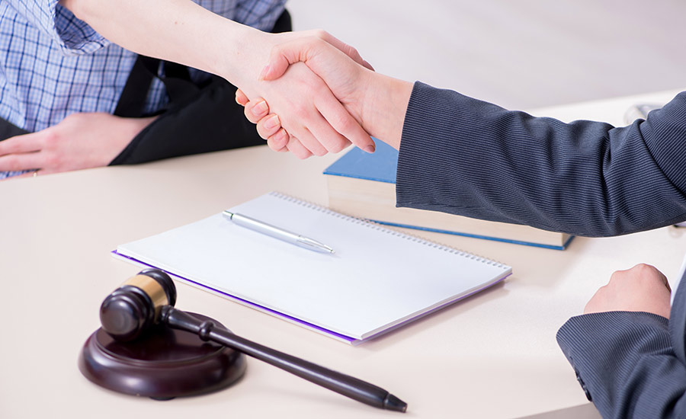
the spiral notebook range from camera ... 97 cm
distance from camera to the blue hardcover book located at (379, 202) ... 112 cm
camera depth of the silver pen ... 105 cm
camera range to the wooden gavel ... 84 cm
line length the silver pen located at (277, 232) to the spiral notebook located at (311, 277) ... 9 cm
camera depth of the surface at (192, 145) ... 131 cm
